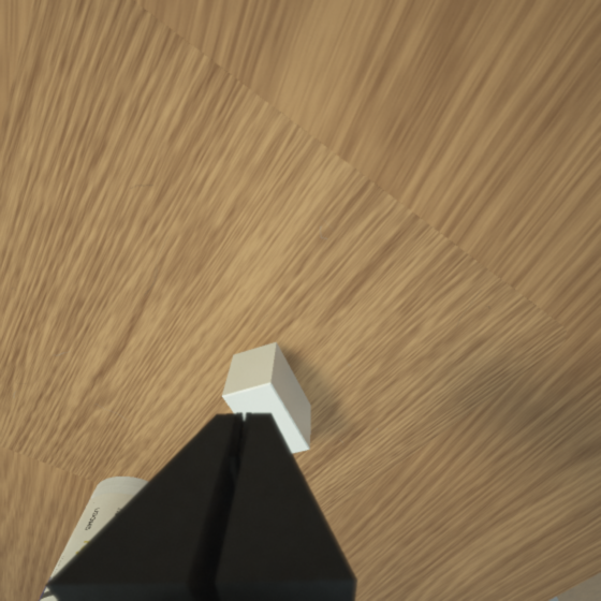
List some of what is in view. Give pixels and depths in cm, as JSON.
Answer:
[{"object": "block", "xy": [269, 391], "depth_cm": 22.1}]

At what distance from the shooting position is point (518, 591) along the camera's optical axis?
419mm

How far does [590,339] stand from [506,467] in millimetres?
129

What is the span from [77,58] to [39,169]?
0.192ft

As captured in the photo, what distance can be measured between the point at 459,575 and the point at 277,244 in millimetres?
410

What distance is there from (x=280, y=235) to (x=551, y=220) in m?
0.141

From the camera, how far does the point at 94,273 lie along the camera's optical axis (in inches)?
8.96

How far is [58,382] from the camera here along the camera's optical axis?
27.6 cm

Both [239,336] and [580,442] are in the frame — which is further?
[580,442]

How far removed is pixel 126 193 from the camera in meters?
0.202

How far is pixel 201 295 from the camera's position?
23.3cm

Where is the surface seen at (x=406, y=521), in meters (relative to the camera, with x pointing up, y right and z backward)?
(-0.200, 0.096, -0.354)

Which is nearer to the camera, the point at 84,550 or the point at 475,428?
the point at 84,550

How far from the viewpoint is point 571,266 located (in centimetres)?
21.5

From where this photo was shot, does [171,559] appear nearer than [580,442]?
Yes

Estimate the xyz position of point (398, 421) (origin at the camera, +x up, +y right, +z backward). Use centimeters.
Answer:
(-8.8, 7.2, -28.5)

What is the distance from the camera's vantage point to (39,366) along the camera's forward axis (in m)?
0.268

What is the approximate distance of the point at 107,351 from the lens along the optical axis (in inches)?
10.20
